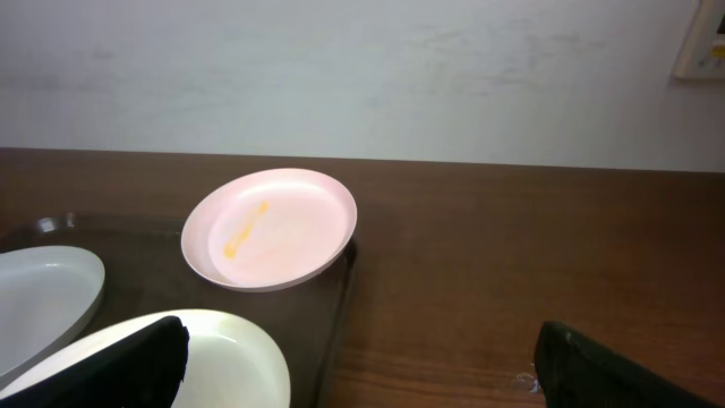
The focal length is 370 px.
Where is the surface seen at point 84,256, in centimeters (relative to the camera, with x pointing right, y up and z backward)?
(-28.5, -5.6, -37.8)

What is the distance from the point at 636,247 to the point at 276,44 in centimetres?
54.3

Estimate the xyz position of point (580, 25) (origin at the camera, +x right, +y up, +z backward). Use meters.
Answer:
(0.299, 0.239, -0.491)

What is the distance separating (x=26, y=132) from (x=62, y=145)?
0.071 metres

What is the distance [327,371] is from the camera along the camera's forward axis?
0.275 m

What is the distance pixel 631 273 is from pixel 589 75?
0.302 metres

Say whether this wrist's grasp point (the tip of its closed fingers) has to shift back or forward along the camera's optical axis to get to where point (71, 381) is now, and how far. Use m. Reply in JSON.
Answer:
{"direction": "back", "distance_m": 0.033}

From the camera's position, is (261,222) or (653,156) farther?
(653,156)

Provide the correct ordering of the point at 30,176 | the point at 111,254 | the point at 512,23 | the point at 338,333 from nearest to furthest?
the point at 338,333
the point at 111,254
the point at 512,23
the point at 30,176

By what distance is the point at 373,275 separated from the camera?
36.9cm

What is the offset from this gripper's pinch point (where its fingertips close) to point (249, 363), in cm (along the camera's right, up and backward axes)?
(-8.1, -8.4, -17.6)

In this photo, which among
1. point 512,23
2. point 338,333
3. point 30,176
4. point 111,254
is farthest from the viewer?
point 30,176

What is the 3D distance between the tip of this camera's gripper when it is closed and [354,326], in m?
0.229

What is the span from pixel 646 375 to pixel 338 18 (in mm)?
557

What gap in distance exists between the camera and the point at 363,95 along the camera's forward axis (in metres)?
0.580

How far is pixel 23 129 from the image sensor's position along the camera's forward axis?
27.78 inches

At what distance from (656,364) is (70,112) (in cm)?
90.2

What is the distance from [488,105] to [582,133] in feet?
0.493

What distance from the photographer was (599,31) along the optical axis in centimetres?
49.1

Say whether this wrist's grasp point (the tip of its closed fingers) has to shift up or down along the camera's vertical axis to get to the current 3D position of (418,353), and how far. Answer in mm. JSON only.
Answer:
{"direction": "down", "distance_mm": 83}

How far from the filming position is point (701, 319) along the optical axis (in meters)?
0.311

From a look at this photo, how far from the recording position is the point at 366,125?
0.604m

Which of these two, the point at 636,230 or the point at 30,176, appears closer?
the point at 636,230

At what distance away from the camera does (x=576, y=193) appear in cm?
51.0

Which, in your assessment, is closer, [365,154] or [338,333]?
[338,333]

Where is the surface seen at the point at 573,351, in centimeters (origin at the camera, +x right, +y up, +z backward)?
(4.6, -3.2, -7.9)

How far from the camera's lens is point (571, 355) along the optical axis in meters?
0.079
